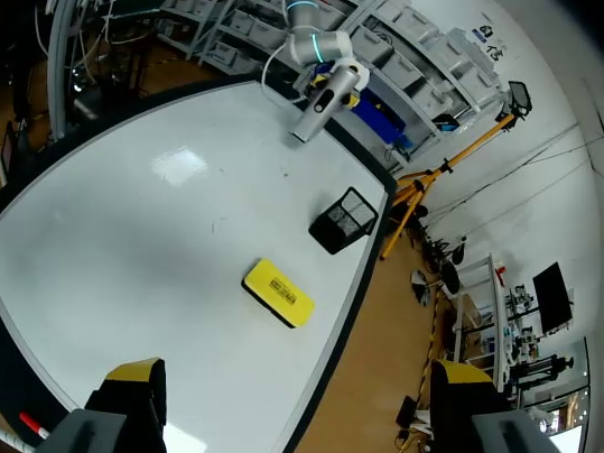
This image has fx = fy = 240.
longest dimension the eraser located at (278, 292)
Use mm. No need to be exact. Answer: 113 mm
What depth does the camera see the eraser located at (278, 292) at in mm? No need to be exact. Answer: 336 mm
